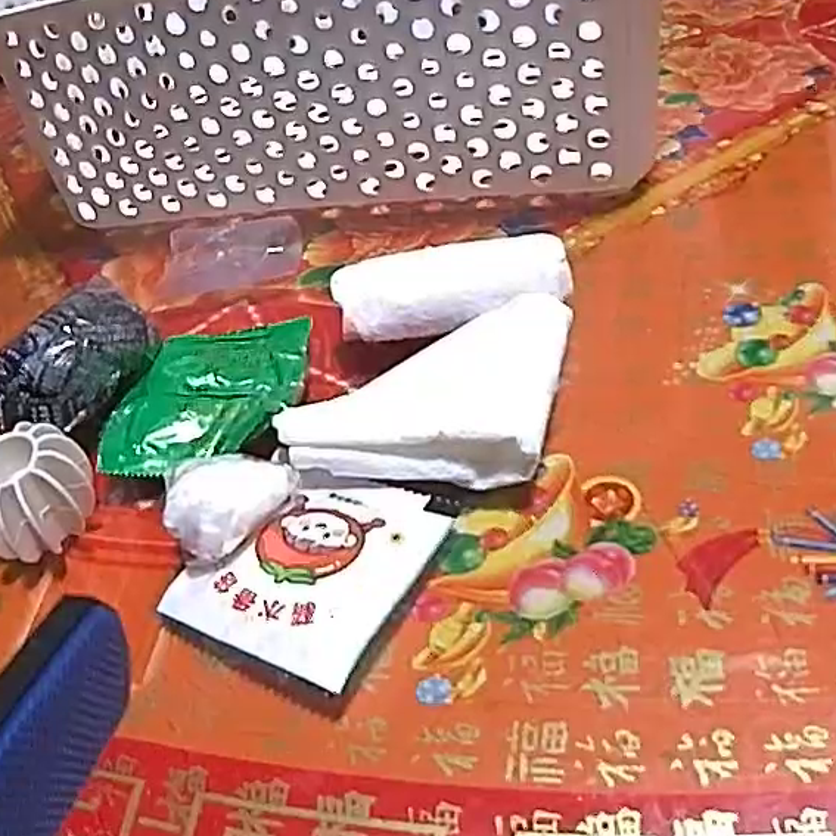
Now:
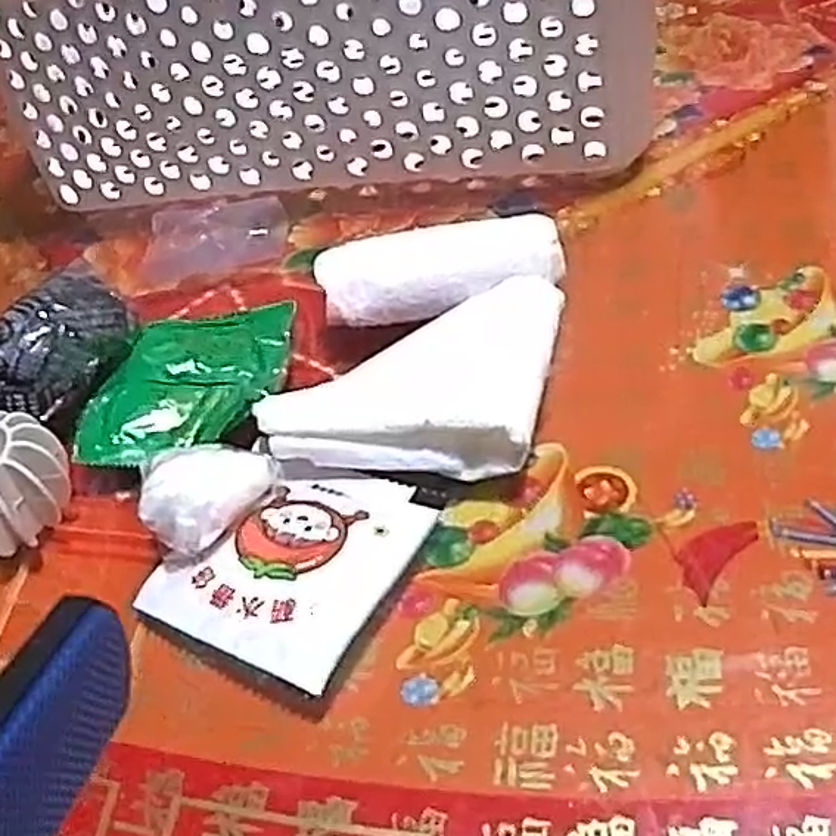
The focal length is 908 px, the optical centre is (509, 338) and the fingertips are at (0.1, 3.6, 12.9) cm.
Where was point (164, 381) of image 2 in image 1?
[184, 393]
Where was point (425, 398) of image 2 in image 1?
[439, 410]
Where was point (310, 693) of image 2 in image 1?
[330, 692]
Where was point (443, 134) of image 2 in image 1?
[453, 155]
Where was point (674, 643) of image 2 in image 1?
[678, 645]
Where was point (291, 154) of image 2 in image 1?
[305, 173]
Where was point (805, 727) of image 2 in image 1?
[804, 724]
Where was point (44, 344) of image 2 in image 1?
[68, 357]
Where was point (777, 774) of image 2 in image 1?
[777, 769]
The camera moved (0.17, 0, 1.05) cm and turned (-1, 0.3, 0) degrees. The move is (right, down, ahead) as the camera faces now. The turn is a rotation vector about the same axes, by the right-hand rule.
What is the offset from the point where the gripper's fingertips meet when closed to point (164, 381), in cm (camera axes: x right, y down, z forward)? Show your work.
Same point in image 1: (184, 393)
Lens distortion: too large to triangulate
Depth: about 27.7 cm
Right of the camera: about -11.1 cm
Down from the camera: about 1.4 cm
From the fingertips = (right, down, depth) - fingertips = (-11.1, 1.4, 27.7) - (0.1, 3.6, 12.9) = (-11.2, -2.2, 14.8) cm
Between the fingers? no
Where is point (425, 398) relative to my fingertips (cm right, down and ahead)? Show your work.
Same point in image 1: (439, 410)
Lens distortion: small
Without the rotation = (439, 410) rotated by (1, -0.3, 0) degrees = (434, 394)
Shift in x = 434 - 425 = 9 px, too small to triangulate
Depth: about 24.3 cm
Right of the camera = (x - centre x) * depth / focal length = (425 - 509) * 24.3 / 908 = -2.2 cm
Down from the camera = (y - centre y) * depth / focal length = (398 - 338) * 24.3 / 908 = 1.6 cm
From the fingertips = (right, down, depth) - fingertips = (-2.2, 1.6, 24.3) - (0.1, 3.6, 12.9) = (-2.3, -2.0, 11.4) cm
Between the fingers? no
